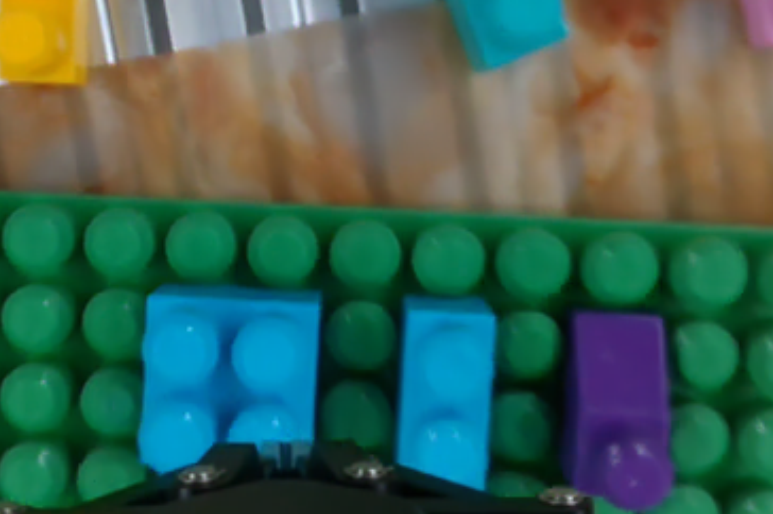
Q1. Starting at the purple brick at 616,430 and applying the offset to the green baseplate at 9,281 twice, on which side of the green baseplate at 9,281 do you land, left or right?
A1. Left

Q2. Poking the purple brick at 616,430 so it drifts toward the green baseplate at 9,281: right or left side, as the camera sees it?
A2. Right

